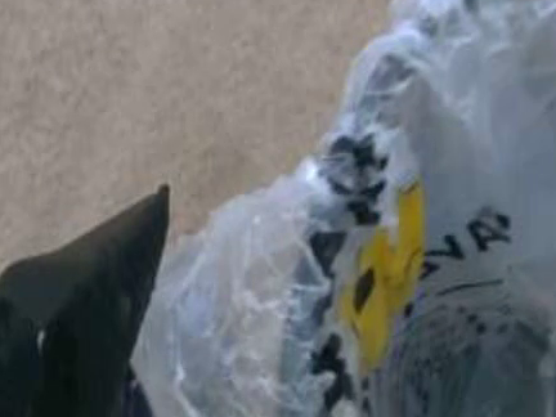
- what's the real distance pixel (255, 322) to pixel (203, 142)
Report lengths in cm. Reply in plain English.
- ~32 centimetres
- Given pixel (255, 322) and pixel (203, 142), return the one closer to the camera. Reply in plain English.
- Pixel (255, 322), it seems.
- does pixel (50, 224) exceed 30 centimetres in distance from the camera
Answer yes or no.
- Yes.
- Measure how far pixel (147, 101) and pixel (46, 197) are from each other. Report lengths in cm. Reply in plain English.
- I'd say 8 centimetres.
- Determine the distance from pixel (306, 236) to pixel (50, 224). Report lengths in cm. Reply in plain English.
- About 33 centimetres, straight-line.
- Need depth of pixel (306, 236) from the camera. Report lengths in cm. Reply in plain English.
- Roughly 16 centimetres.
